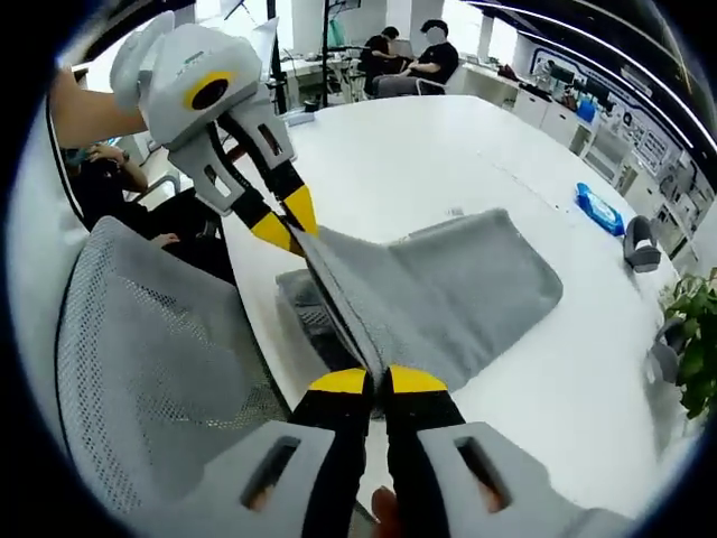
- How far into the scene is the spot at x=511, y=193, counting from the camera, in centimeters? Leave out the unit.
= 40.4
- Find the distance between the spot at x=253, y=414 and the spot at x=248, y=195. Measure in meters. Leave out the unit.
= 0.199
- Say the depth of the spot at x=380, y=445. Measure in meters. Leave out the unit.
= 0.176
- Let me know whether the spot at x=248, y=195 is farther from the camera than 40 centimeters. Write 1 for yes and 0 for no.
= 0
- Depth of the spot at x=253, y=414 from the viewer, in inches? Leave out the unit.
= 6.9
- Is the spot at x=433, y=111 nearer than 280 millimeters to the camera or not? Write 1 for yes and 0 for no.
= 0
